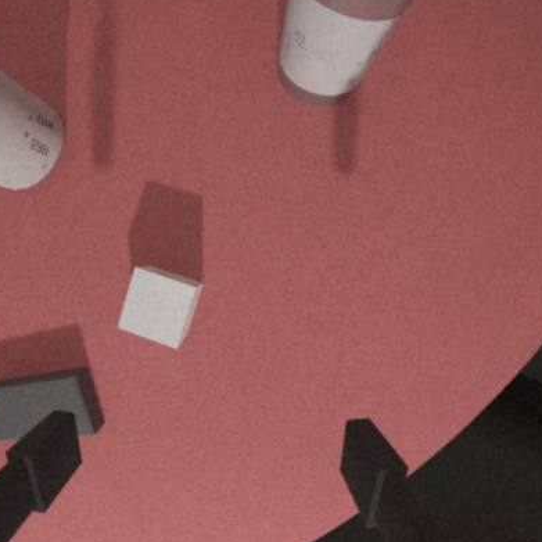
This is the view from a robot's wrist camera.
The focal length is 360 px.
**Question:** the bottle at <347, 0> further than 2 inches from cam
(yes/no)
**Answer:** yes

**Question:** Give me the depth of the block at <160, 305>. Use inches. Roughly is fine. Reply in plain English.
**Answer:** The distance between the lens and the block at <160, 305> is 6 inches.

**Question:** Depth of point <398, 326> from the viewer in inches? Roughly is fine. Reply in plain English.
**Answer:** The distance between the lens and point <398, 326> is 7 inches.

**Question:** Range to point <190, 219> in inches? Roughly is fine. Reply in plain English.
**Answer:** The estimated depth of point <190, 219> from the camera is 7 inches.

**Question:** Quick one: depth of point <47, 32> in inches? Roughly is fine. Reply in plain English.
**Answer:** The camera sees point <47, 32> at a depth of 7 inches.

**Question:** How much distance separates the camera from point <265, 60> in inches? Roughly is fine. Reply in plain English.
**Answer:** The camera is separated from point <265, 60> by 7 inches.

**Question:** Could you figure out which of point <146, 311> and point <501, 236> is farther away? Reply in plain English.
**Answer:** Between point <146, 311> and point <501, 236>, the more distant from the lens is point <501, 236>.

